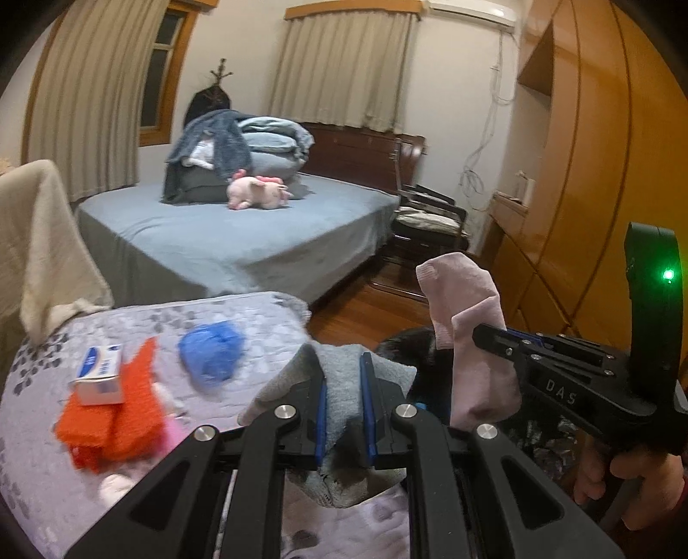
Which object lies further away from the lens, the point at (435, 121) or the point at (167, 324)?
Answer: the point at (435, 121)
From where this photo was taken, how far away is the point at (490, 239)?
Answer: approx. 5.7 feet
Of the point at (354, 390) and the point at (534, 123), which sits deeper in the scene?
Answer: the point at (534, 123)
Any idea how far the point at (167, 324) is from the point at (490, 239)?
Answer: approx. 6.6 feet
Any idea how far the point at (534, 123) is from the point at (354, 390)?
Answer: approx. 8.7 feet
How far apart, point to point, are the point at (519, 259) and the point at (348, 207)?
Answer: approx. 3.1 feet
